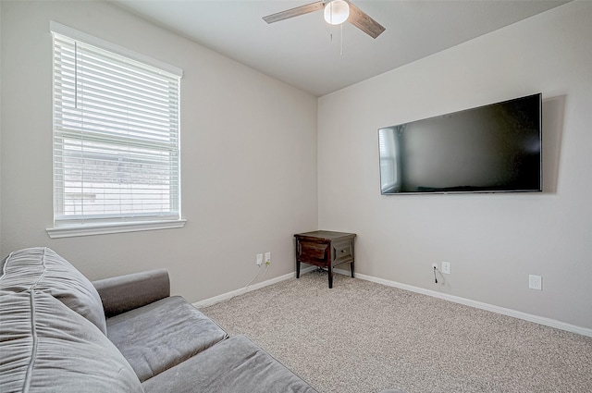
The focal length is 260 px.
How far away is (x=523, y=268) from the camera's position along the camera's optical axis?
7.52 ft

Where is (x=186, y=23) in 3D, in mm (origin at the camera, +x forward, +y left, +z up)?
(2279, 967, 1527)

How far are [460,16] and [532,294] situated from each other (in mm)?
2481

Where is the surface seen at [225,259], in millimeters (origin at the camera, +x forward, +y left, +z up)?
(2783, 763, -678)

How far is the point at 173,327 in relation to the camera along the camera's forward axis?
1.43m

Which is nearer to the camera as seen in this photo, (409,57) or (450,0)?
(450,0)

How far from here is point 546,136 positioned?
2.17 metres

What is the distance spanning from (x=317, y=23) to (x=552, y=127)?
2159 mm

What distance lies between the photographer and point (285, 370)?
102cm

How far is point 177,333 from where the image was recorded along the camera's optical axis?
1372 mm

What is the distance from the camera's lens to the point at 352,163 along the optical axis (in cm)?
350

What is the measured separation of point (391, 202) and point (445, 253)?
79 cm

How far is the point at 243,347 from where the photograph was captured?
1.14 meters

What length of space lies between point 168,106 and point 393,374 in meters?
2.77

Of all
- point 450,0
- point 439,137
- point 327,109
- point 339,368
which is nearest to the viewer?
point 339,368

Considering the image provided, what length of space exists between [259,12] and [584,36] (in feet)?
8.45

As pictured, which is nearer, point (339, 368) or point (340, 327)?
point (339, 368)

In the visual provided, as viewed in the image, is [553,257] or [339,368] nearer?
[339,368]

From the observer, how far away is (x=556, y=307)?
2137 millimetres

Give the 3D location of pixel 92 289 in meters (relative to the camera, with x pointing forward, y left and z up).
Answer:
(1.28, 1.01, -0.46)

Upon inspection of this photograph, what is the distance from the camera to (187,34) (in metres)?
2.44

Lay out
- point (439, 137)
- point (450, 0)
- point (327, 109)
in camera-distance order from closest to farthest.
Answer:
1. point (450, 0)
2. point (439, 137)
3. point (327, 109)

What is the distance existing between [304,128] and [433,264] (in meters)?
2.38
